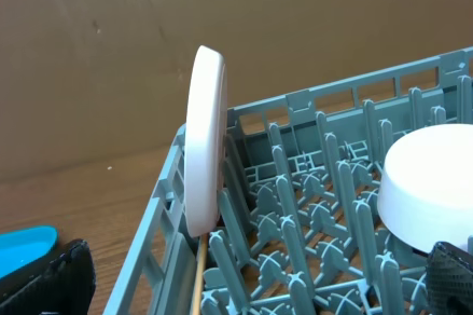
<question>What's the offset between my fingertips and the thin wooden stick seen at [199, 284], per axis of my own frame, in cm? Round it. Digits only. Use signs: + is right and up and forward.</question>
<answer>[-5, -18, +15]</answer>
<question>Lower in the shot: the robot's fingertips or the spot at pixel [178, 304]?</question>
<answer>the spot at pixel [178, 304]</answer>
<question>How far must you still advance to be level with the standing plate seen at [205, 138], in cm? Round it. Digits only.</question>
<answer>16</answer>
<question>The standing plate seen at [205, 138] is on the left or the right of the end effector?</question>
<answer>left</answer>
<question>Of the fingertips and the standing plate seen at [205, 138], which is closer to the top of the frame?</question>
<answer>the standing plate seen at [205, 138]</answer>
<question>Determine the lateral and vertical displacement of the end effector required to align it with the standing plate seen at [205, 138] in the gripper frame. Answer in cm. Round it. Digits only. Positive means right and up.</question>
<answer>[-4, -4]</answer>
